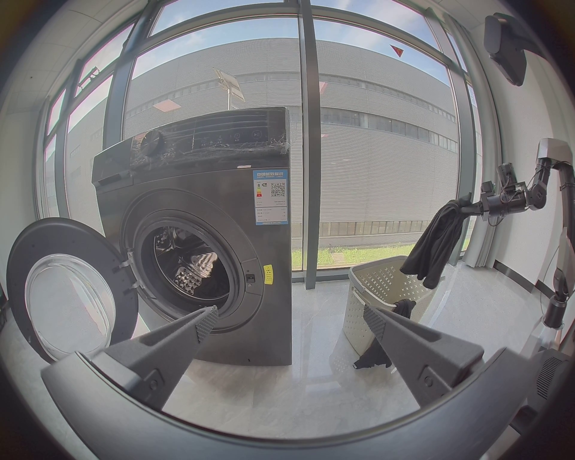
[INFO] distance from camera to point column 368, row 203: 0.92 metres
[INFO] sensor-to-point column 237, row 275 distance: 0.35 metres
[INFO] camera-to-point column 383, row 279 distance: 0.66 metres
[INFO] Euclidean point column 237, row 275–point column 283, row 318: 0.18 metres
